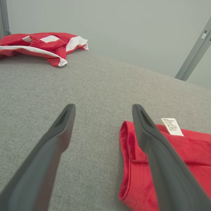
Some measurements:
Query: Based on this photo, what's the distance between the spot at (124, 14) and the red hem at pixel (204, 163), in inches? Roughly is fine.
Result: approximately 24 inches
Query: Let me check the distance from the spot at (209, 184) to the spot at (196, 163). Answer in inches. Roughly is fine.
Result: approximately 1 inch
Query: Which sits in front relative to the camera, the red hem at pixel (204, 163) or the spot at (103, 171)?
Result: the spot at (103, 171)
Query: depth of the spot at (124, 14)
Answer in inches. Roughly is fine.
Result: approximately 23 inches
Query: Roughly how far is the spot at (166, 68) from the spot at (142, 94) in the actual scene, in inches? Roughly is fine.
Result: approximately 19 inches
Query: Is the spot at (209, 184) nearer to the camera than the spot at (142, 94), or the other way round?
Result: the spot at (209, 184)
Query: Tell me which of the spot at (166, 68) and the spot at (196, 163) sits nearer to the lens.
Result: the spot at (196, 163)
